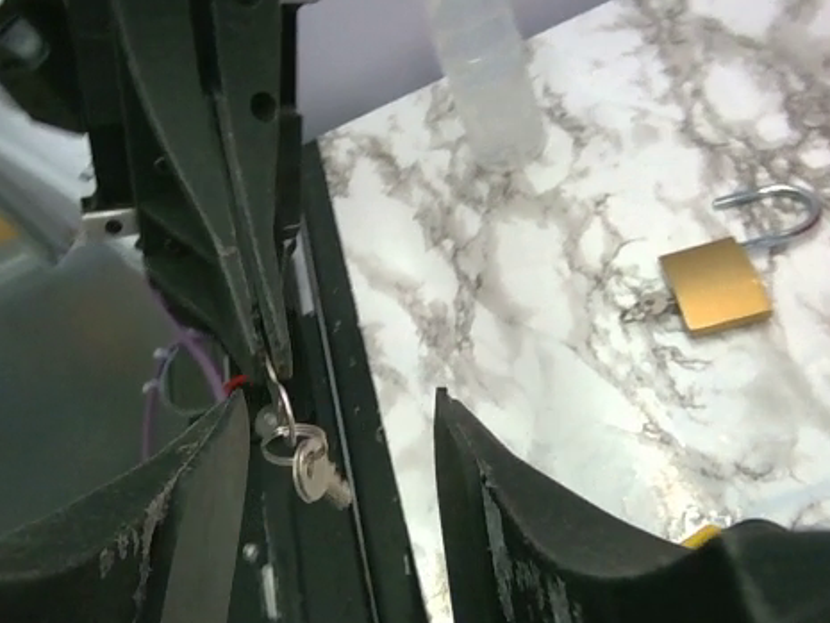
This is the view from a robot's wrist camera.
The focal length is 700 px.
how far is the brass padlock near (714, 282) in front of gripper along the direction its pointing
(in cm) Still 23.0 cm.
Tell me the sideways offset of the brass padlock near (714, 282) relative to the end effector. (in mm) My estimate is 234 mm to the right.
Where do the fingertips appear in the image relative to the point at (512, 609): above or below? In the image, the fingertips are above the point at (512, 609).
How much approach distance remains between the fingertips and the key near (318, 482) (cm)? 1.7 cm ahead.
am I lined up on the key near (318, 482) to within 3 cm No
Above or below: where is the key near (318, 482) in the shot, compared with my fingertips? The key near (318, 482) appears below the fingertips in the shot.
